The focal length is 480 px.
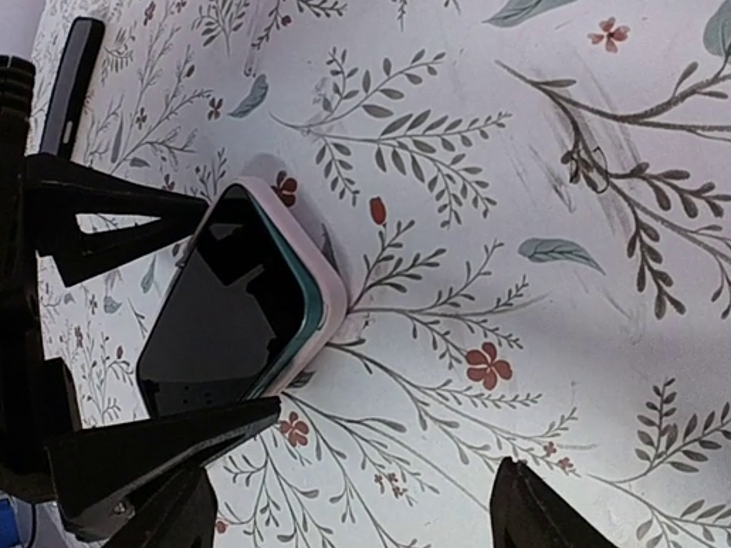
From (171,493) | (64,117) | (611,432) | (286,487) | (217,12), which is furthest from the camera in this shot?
(64,117)

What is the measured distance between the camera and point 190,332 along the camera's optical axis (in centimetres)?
20.3

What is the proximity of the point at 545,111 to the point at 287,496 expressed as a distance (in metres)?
0.177

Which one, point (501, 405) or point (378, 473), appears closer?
point (501, 405)

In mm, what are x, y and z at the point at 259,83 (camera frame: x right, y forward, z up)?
(-47, 199, 84)

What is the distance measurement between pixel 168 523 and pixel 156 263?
203mm

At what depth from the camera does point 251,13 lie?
0.203m

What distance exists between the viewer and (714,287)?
100 millimetres

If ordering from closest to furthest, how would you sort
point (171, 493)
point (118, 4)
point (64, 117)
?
1. point (171, 493)
2. point (118, 4)
3. point (64, 117)

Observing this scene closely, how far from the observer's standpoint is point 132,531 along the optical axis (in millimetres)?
67

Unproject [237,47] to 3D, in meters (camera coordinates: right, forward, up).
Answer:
(-0.061, 0.208, 0.108)

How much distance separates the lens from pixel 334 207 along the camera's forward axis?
0.174 meters

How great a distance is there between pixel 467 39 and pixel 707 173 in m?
0.083

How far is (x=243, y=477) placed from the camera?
21.0 centimetres

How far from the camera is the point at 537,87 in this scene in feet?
0.416

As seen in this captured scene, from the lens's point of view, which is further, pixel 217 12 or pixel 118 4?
pixel 118 4

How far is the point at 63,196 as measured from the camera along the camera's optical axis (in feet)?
0.528

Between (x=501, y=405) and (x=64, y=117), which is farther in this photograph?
(x=64, y=117)

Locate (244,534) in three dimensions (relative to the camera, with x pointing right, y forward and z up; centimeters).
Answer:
(-5.8, 21.1, -12.9)

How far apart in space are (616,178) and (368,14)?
0.353 feet

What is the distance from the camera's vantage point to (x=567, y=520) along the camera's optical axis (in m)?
0.070

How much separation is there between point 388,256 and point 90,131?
295 mm
